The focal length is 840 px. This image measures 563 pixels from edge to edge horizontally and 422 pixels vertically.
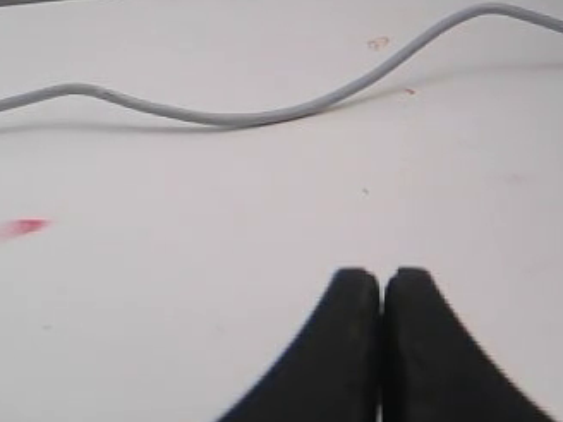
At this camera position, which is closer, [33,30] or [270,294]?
[270,294]

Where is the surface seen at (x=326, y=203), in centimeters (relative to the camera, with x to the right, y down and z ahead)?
(2.3, -0.4, 43.6)

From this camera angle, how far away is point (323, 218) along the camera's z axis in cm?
42.7

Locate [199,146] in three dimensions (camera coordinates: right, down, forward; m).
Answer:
(-0.047, -0.037, 0.493)

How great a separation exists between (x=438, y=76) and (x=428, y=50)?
0.034 metres

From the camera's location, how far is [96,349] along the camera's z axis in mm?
380

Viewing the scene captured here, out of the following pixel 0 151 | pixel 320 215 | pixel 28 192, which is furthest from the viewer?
pixel 0 151

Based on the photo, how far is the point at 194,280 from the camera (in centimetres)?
40.5

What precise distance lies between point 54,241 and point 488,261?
21.6 cm

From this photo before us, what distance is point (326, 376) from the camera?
0.286 ft

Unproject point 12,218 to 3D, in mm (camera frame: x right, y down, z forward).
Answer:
(-139, 3, 462)

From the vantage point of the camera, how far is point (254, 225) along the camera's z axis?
43.0cm

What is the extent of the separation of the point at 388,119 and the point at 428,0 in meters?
0.162

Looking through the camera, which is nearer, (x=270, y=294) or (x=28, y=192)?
(x=270, y=294)

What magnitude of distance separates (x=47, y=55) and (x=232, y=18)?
0.433 feet

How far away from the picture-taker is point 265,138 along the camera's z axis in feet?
1.608

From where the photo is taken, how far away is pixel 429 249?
0.398 meters

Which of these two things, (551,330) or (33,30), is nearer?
(551,330)

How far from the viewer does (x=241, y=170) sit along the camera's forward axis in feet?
1.540

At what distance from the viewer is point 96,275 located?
1.370 ft

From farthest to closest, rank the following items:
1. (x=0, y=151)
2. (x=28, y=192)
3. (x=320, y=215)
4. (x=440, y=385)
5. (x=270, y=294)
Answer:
(x=0, y=151) → (x=28, y=192) → (x=320, y=215) → (x=270, y=294) → (x=440, y=385)

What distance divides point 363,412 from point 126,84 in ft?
1.652

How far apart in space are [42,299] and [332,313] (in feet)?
1.082
